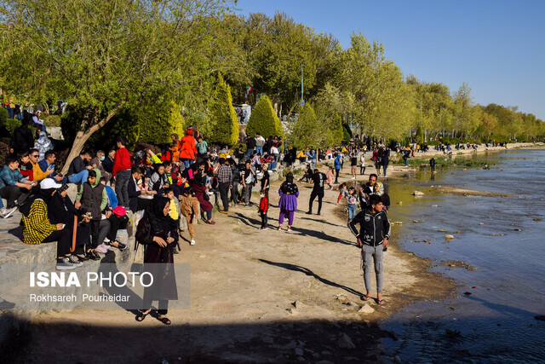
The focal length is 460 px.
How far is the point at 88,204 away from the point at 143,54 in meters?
10.6

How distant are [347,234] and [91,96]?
32.2 ft

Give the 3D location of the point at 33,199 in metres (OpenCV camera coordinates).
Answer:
(-3.87, 0.28, 7.47)

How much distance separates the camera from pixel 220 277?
999cm

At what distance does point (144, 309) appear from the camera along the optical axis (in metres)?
7.20

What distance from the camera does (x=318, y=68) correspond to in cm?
5925

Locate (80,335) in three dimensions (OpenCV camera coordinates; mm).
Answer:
(-2701, 2156, 6484)

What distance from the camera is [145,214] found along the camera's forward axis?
7.02 metres

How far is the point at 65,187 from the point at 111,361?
131 inches

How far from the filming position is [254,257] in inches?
469

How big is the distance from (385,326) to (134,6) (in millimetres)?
15078

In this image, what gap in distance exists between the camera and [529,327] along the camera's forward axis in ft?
28.2

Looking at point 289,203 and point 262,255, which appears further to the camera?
point 289,203

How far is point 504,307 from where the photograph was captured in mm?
9562

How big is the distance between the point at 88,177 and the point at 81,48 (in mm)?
9179

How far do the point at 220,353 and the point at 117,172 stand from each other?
6820 mm

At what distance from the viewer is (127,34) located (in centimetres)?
1756

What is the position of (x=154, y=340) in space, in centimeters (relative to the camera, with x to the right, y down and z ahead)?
(-170, 229, 666)

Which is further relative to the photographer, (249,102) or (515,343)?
(249,102)

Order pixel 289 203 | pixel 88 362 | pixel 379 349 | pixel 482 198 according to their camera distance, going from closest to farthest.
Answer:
pixel 88 362, pixel 379 349, pixel 289 203, pixel 482 198

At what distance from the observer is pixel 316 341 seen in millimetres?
7301

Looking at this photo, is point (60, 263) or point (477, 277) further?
point (477, 277)

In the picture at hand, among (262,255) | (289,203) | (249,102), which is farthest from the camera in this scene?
(249,102)
